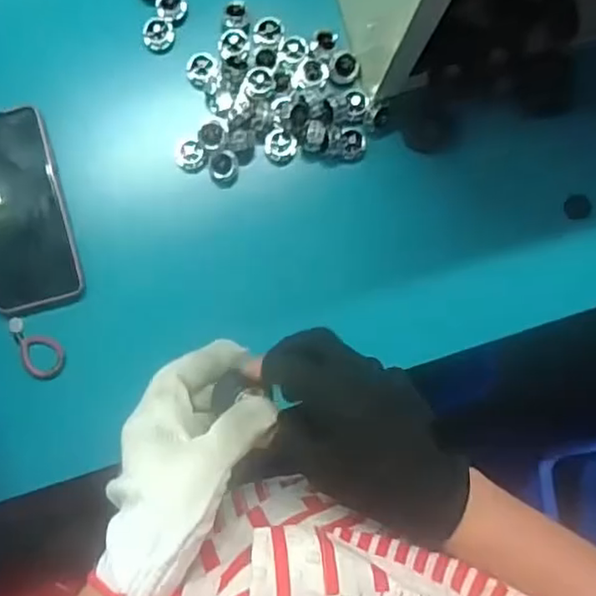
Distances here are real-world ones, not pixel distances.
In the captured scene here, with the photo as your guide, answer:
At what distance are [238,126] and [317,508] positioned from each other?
0.33 meters

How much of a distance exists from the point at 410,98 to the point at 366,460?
0.34m

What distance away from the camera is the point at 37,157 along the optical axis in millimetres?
519

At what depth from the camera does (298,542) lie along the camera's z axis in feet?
1.05

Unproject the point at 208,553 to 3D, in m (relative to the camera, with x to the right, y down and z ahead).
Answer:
(-0.054, 0.155, 0.359)

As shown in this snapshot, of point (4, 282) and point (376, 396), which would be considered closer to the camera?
point (376, 396)

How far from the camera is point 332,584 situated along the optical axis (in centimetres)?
30.8

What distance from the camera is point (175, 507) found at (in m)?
0.32

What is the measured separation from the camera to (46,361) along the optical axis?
0.50 m

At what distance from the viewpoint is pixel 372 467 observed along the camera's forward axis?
0.33 metres

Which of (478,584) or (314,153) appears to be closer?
(478,584)

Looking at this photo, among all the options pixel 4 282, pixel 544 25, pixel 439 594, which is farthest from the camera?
pixel 544 25

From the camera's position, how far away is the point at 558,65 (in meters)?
0.56

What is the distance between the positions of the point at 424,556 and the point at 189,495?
0.436 ft

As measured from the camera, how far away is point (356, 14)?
1.868 feet

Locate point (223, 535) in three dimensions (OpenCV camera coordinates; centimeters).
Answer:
(-4.6, 14.7, 36.7)

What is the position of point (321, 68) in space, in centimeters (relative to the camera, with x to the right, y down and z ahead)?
(1.7, -19.6, 55.3)

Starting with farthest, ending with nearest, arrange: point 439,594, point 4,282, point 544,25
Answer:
point 544,25 > point 4,282 > point 439,594

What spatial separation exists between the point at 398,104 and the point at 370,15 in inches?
3.25

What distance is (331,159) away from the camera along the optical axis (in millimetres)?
549

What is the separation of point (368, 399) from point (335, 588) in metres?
0.10

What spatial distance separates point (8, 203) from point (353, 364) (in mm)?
341

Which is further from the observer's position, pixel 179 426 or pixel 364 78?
pixel 364 78
